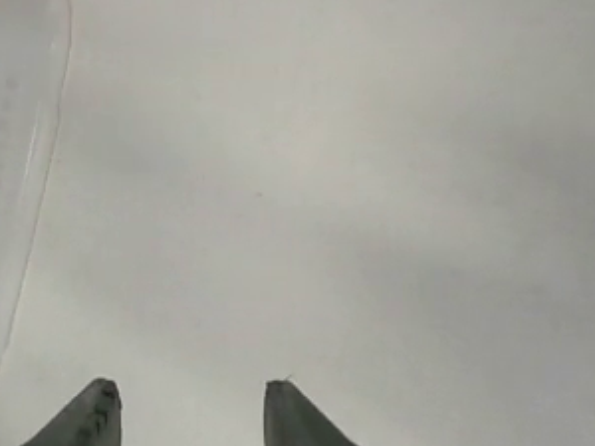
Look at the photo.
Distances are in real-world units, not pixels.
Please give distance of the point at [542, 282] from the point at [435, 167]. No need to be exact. 2 in
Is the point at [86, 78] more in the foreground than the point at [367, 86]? nope
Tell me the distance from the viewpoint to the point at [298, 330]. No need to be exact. 11 in
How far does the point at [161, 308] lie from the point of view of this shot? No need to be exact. 13 in
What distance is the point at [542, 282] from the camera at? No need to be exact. 9 in
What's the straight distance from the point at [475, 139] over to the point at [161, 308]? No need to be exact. 6 in
